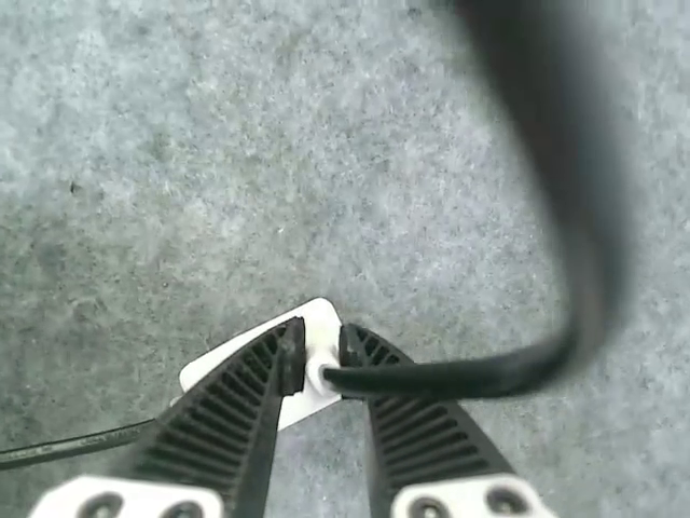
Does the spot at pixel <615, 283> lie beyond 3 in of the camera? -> Yes.
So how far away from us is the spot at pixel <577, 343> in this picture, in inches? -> 6.7
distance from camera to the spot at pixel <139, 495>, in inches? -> 2.8
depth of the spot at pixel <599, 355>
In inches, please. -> 6.8
